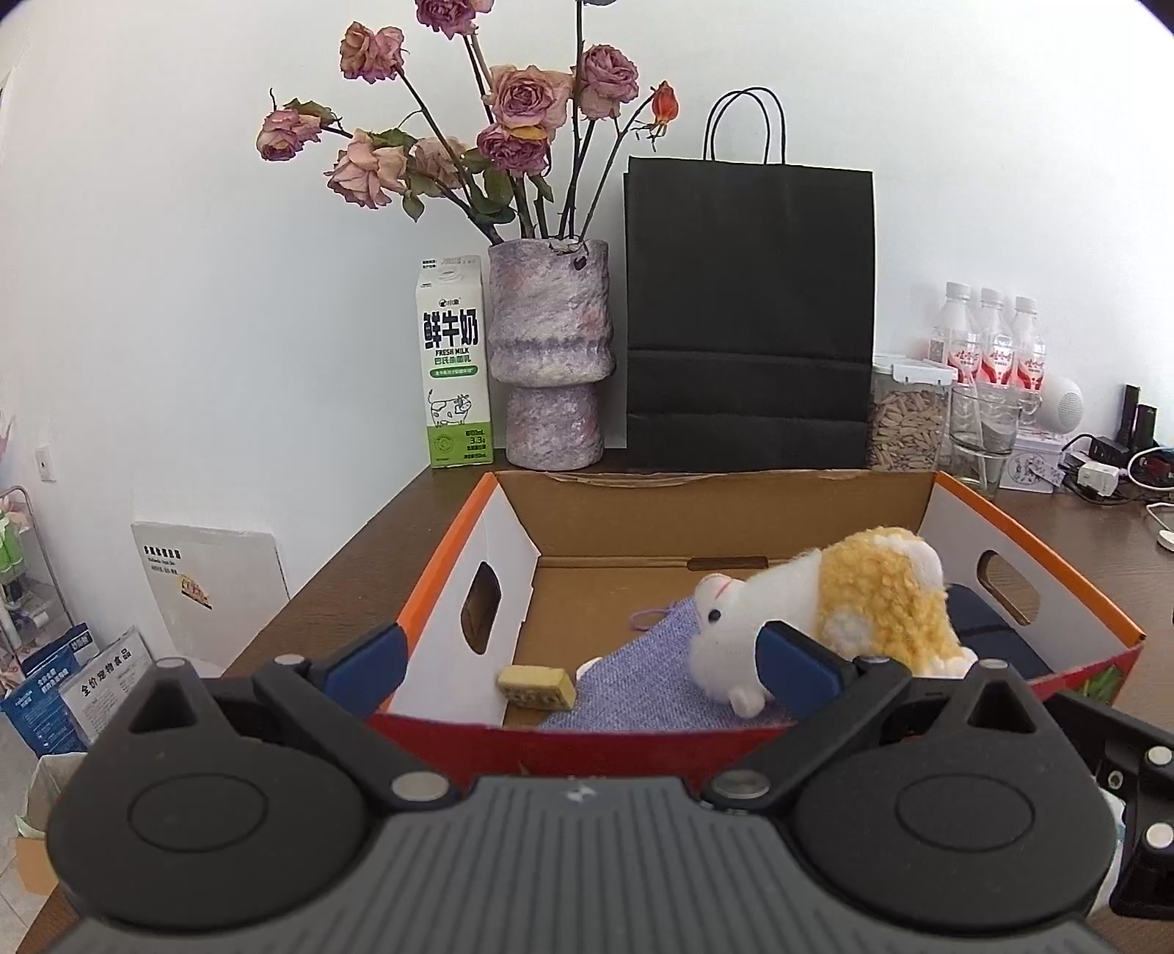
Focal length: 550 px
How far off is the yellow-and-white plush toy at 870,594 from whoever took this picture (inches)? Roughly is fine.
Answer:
7
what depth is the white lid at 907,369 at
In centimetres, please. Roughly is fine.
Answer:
49
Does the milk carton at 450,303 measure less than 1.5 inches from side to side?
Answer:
No.
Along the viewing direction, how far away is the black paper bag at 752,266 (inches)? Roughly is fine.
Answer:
19
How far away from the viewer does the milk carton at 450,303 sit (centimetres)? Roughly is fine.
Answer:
55
